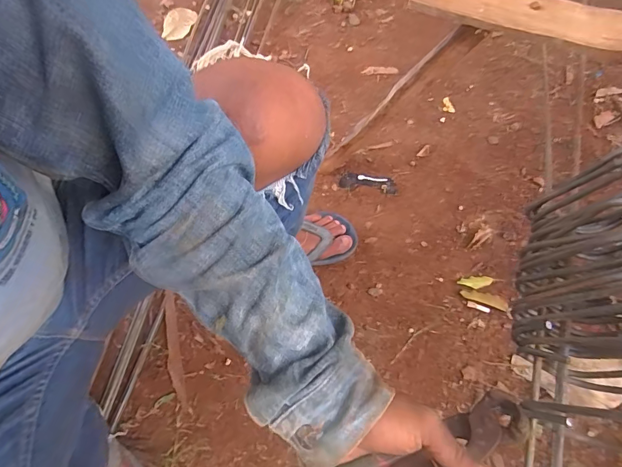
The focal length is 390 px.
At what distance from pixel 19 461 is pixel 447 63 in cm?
57.1

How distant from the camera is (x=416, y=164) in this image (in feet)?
2.705

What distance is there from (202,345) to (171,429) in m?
0.127

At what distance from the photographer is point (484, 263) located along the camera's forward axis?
0.709 m

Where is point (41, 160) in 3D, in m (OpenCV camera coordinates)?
(-0.134, -0.036, 0.200)

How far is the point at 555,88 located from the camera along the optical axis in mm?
929

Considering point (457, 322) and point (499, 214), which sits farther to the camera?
point (499, 214)

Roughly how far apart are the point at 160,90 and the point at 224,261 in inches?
4.26

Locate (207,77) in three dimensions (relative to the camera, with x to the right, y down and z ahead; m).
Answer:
(-0.080, -0.121, 0.306)

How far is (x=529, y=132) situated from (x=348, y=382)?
834mm

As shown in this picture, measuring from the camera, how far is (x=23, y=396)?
14.65 inches

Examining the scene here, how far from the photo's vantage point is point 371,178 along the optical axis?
0.808 m

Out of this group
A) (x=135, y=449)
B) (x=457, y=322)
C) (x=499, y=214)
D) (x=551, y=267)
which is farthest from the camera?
(x=499, y=214)

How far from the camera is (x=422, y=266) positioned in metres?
0.713

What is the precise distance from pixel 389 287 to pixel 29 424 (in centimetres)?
52.2

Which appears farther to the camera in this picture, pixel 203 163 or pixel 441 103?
pixel 441 103

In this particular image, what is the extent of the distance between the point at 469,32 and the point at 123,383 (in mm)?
676

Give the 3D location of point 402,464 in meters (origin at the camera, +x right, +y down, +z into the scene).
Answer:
(0.067, 0.168, 0.282)

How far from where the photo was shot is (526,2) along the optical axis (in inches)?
14.56

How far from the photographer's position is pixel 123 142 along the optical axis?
197 millimetres

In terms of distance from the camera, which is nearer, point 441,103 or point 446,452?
point 446,452

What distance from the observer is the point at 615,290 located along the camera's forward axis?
24.9cm

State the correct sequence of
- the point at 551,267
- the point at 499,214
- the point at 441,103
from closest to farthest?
the point at 551,267 → the point at 499,214 → the point at 441,103
